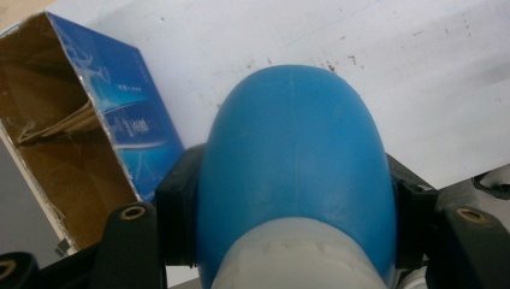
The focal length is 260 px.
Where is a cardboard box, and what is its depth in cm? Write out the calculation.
Pixel: (87, 127)
Endpoints: (14, 156), (152, 81)
Size in the image = √((152 - 14)² + (156 - 81)²) = 157 px
Real size ≈ 18.9 cm
Depth = focal length × real size / size in the image = 260 × 18.9 / 157 = 31.3 cm
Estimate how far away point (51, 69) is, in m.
0.340
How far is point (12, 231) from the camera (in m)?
1.117
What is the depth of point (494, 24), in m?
0.369
